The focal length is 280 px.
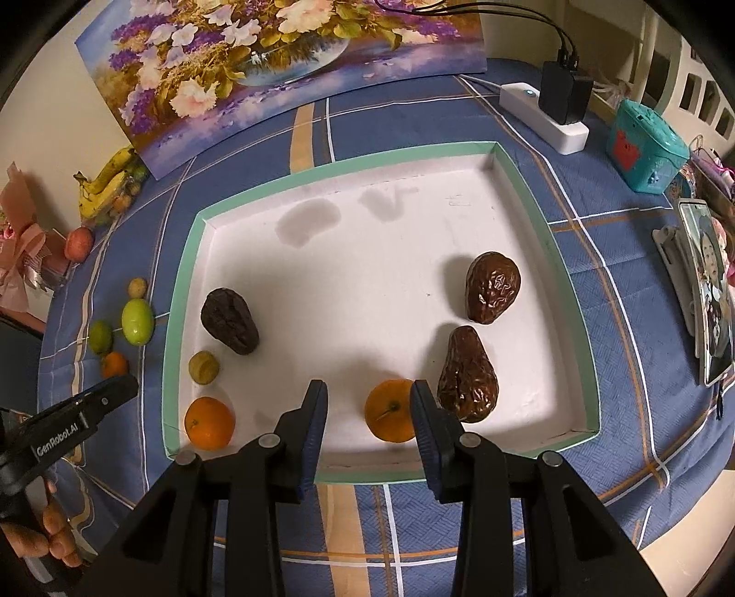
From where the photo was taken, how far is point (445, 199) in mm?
210

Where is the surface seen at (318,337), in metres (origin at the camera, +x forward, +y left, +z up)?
(0.192, 0.033, -0.016)

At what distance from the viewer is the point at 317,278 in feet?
0.68

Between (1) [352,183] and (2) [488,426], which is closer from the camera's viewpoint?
(2) [488,426]

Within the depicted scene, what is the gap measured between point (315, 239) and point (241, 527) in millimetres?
209

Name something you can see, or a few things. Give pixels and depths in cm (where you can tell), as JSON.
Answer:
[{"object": "stand", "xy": [677, 269]}, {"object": "small yellowish fruit", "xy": [203, 366], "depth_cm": 18.9}, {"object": "teal box", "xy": [646, 147]}, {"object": "flower painting", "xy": [276, 60]}]

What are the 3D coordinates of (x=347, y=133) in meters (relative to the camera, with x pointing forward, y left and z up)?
(0.262, 0.021, 0.199)

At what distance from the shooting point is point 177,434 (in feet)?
0.57

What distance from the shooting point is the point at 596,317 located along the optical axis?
0.502 feet

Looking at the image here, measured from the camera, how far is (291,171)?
0.25m

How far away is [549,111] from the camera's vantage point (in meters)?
0.19

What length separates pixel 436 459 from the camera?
0.236ft

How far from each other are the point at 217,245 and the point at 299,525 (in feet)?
0.84

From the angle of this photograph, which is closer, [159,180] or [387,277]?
[387,277]

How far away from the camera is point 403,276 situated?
0.636 feet

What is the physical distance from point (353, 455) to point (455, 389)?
78mm

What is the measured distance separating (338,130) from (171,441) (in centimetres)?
34.6
